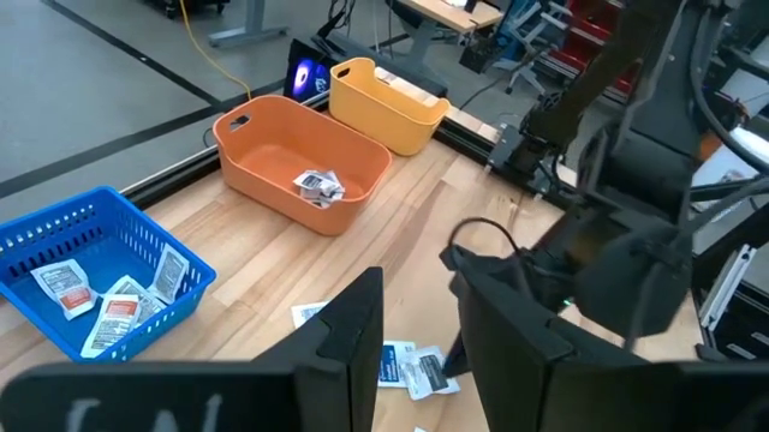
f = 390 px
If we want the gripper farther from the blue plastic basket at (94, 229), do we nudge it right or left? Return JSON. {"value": "right"}
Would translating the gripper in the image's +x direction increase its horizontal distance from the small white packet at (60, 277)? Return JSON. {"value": true}
